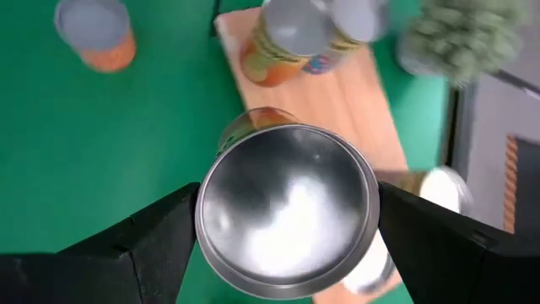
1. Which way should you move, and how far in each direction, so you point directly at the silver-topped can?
Move 0.003 m left and 0.002 m down.
